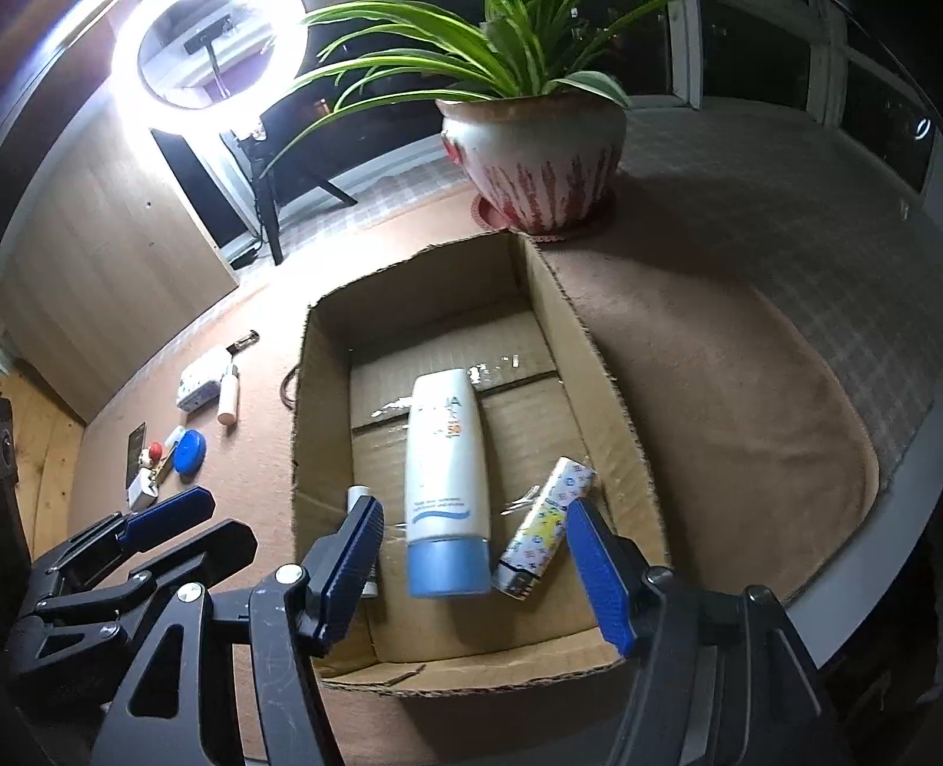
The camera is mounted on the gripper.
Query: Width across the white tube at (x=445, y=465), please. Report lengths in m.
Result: 0.047 m
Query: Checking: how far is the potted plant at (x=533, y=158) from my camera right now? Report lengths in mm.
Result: 223 mm
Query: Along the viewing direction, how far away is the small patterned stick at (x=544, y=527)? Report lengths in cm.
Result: 18.4 cm
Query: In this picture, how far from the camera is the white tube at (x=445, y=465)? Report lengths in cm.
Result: 19.7 cm
